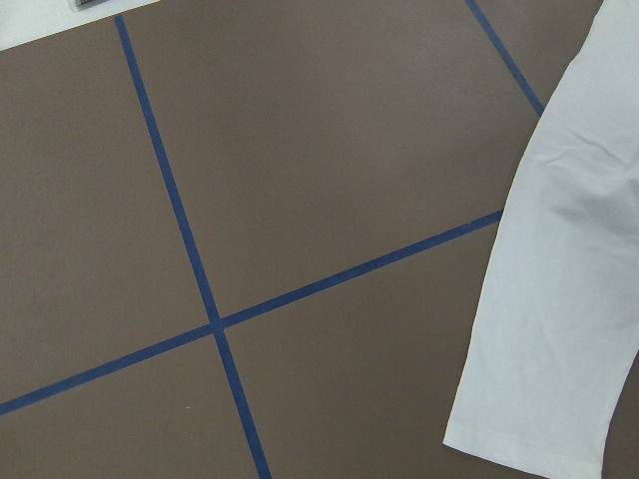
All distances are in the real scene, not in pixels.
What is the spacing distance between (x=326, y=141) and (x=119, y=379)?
1.013ft

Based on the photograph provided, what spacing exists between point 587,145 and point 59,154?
560mm

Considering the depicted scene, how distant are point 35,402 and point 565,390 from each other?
47.4cm

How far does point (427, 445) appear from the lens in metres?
0.402

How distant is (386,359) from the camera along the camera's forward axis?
16.71 inches

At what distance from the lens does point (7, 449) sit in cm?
40.2

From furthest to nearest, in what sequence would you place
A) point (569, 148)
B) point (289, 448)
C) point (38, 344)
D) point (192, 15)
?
1. point (192, 15)
2. point (569, 148)
3. point (38, 344)
4. point (289, 448)

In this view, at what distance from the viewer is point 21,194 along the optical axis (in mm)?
478

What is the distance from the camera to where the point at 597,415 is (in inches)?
16.01

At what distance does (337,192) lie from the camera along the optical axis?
477 mm

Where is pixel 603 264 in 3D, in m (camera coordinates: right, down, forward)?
(0.276, 0.022, 0.451)

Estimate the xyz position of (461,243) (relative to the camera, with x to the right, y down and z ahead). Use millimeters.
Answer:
(140, 2, 459)

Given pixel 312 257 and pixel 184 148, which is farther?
pixel 184 148

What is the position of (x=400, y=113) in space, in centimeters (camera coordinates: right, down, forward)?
(8.8, -14.1, 50.6)

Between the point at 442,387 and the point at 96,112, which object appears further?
the point at 96,112

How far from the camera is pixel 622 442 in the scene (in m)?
0.400

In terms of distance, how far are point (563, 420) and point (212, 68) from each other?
1.645 ft

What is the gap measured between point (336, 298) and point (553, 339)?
0.203 meters

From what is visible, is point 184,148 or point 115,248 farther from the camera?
point 184,148

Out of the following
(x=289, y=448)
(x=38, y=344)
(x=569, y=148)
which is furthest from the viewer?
(x=569, y=148)

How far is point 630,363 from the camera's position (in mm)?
421

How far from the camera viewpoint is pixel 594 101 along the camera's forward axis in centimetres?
50.9

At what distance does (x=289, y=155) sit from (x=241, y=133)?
5.8 centimetres
